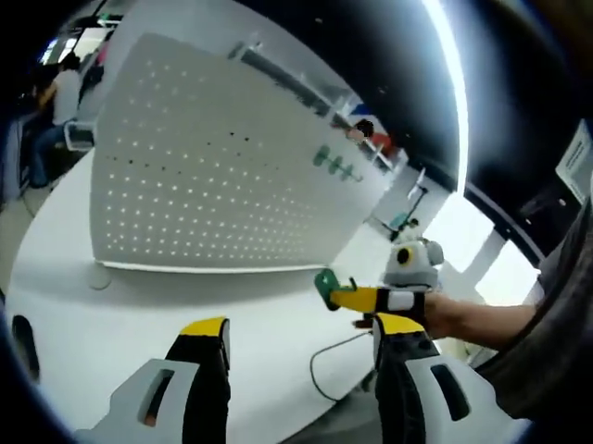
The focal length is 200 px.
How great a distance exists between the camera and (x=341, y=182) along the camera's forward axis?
45.4 cm

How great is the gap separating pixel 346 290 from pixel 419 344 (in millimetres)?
112

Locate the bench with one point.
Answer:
(111, 324)

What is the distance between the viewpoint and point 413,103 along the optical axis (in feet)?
7.813

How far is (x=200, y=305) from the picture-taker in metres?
0.308

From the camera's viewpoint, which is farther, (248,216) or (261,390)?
(248,216)

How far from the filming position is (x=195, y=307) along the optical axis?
29.9 cm

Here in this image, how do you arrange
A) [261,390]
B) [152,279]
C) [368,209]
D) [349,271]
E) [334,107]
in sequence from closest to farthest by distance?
[261,390], [152,279], [368,209], [349,271], [334,107]

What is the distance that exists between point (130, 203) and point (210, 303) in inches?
9.01

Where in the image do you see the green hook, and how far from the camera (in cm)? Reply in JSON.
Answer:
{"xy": [326, 285], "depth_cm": 18.0}

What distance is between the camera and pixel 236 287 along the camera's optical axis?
1.316 feet

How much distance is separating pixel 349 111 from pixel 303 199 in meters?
2.927

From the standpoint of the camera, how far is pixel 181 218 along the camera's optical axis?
281 mm

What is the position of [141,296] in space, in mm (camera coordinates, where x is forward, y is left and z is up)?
(239, 268, -120)

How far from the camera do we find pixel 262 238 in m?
0.423

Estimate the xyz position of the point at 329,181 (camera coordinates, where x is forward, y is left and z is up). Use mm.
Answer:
(428, -68, 99)

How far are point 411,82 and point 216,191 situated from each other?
125.22 inches

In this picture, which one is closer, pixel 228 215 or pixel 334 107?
pixel 228 215

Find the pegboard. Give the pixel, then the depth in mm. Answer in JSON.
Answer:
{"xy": [213, 176], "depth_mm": 272}

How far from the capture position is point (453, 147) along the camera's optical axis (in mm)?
2745
